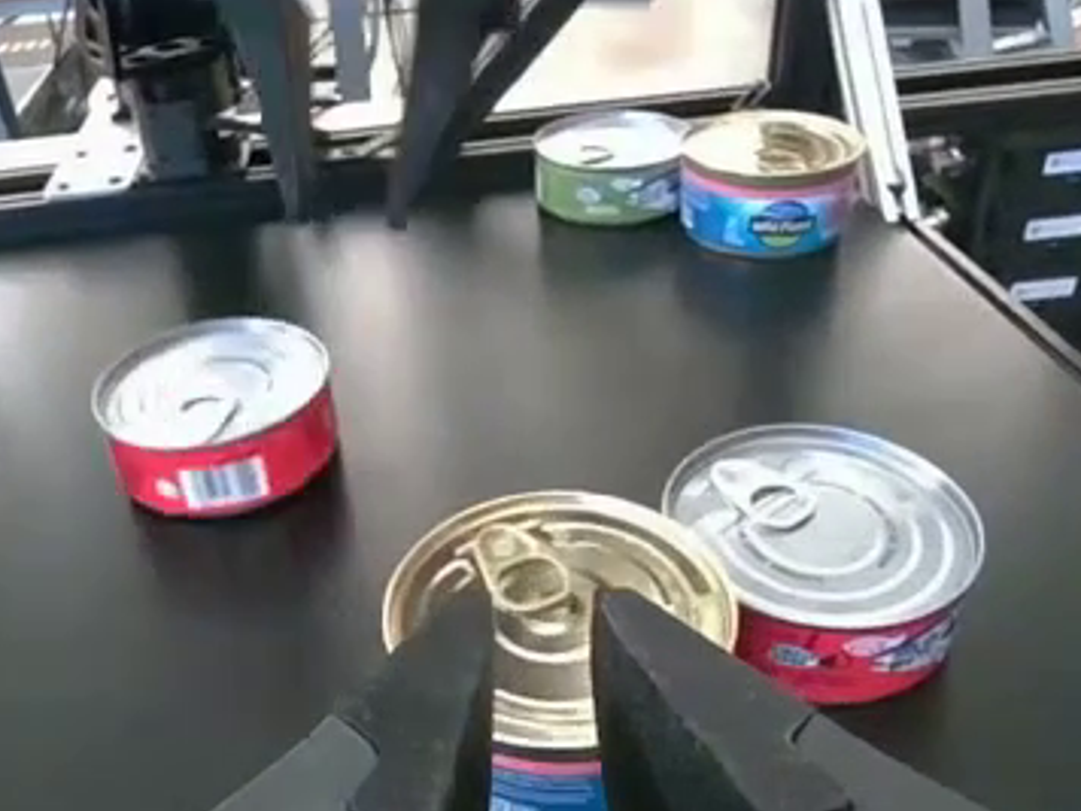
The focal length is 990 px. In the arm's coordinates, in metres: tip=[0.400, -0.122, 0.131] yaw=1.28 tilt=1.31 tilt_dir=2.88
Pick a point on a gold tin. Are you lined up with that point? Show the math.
Gold tin: pixel (554, 587)
Going straight down, the gripper lands: below the picture
Gap right in the picture ~ 0.005 m
Gap up in the picture ~ 0.107 m
Picture right, in the arm's axes = (cos(yaw), sin(yaw)) = (cos(1.28), sin(1.28)) = (0.287, 0.958)
Picture up, in the arm's axes = (-sin(yaw), cos(yaw)) = (-0.958, 0.287)
Move = gap right * picture right + gap up * picture up = 0.005 * (0.287, 0.958) + 0.107 * (-0.958, 0.287) = (-0.101, 0.035) m
Target = tip + move = (0.400, -0.122) + (-0.101, 0.035) = (0.299, -0.087) m
Length of the move = sqrt((-0.101)**2 + 0.035**2) = 0.107 m
Lined up (within 0.02 m)? 0.107 >= 0.02, so no
